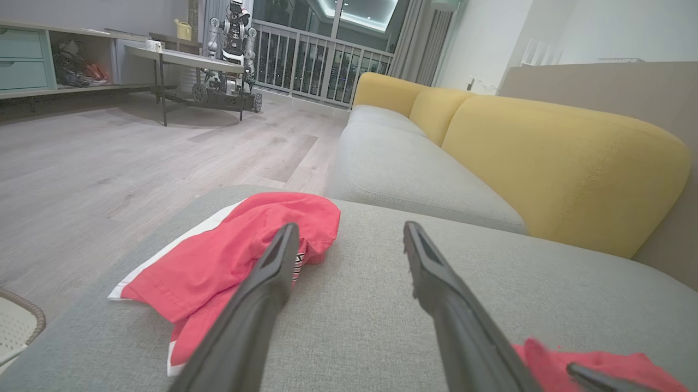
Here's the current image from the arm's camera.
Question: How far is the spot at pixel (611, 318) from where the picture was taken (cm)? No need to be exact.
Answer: 34 centimeters

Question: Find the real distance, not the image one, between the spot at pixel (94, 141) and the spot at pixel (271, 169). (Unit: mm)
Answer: 923 millimeters

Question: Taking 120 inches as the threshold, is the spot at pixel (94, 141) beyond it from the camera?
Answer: no

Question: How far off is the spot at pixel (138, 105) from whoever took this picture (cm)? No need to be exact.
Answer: 208 centimeters

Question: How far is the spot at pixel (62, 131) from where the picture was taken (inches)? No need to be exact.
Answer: 53 inches

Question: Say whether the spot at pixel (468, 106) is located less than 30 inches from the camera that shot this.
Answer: no

